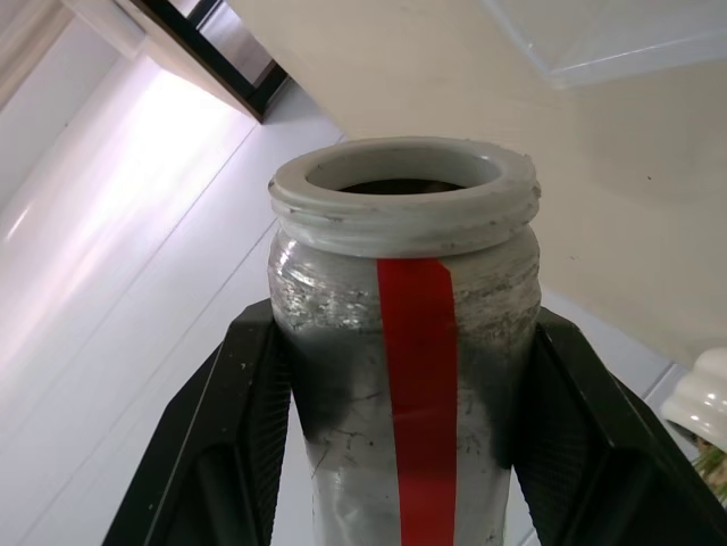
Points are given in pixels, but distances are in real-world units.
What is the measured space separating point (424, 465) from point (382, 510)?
0.043 ft

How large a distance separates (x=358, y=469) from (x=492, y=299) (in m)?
0.037

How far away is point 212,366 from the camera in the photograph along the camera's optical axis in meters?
0.069

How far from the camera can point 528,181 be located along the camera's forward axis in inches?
2.60

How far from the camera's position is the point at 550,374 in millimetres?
70

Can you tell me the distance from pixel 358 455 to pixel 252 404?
2.2 centimetres

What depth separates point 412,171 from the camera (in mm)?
81

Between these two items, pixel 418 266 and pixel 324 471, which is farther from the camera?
pixel 324 471

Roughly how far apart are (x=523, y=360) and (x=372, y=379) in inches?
0.98

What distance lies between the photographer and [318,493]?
0.089 meters

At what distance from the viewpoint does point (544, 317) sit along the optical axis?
0.079 meters

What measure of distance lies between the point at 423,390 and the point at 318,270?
0.077 ft

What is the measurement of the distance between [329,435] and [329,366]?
0.050 ft

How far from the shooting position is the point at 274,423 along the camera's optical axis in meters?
0.074

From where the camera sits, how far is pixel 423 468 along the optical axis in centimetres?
7.4

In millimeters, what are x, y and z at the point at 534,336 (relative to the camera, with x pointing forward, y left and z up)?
(75, -29, -10)

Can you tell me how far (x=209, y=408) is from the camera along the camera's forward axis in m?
0.062

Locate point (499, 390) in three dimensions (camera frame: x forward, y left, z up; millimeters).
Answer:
(70, -21, -18)

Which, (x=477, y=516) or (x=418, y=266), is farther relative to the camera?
(x=477, y=516)

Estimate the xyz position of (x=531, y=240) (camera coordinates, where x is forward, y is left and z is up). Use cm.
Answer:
(6.9, -2.6, 0.5)
